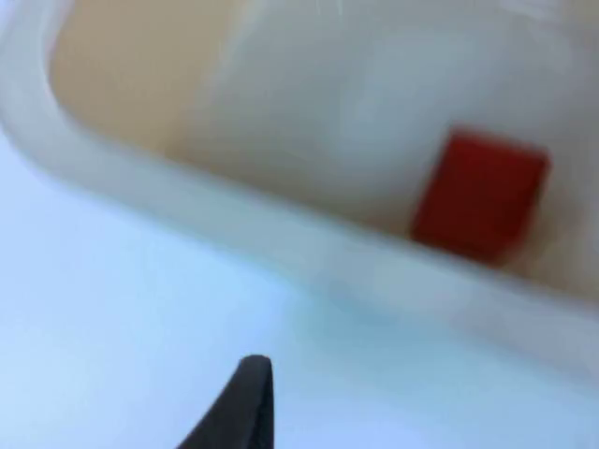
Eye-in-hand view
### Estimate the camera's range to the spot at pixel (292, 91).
34.0 centimeters.

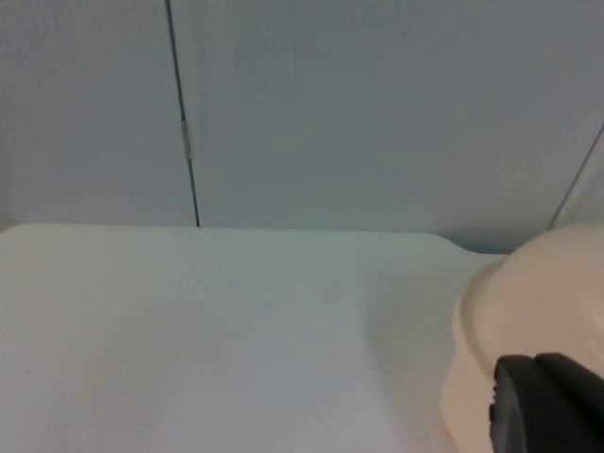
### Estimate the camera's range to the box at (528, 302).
37.3 centimeters.

